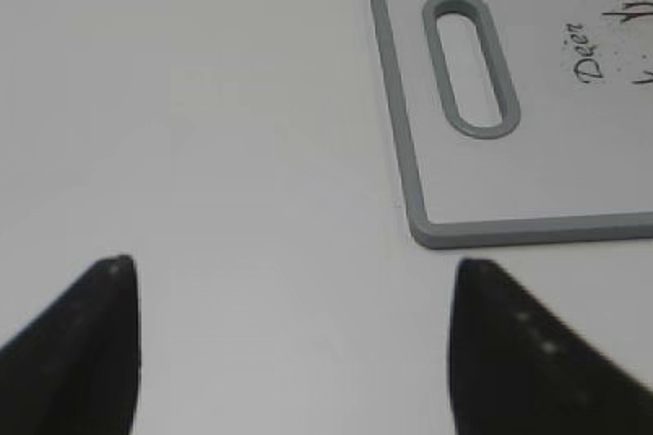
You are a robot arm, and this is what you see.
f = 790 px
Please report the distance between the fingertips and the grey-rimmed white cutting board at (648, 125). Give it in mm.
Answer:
Roughly 350 millimetres.
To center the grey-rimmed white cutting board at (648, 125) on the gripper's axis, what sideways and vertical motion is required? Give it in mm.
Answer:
Right 187 millimetres; down 82 millimetres.
